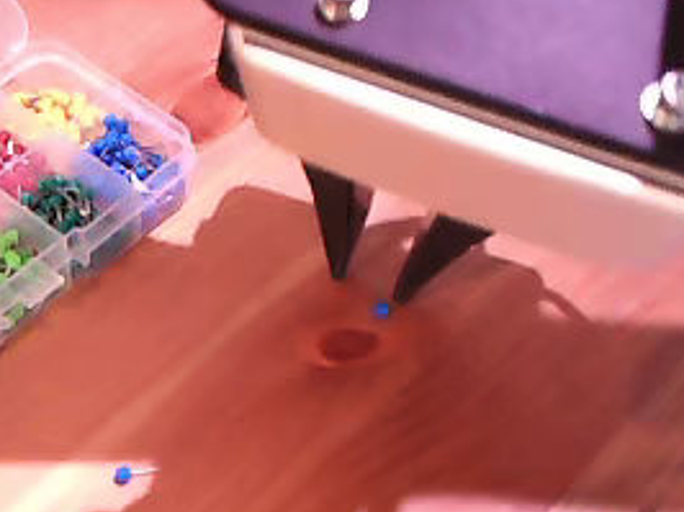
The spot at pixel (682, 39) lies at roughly 6.1 inches from the camera.
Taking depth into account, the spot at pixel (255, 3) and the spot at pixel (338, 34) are 0.4 inches apart.
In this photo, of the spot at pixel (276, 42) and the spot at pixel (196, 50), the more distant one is the spot at pixel (196, 50).
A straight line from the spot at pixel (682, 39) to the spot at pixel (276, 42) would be 1.9 inches long.
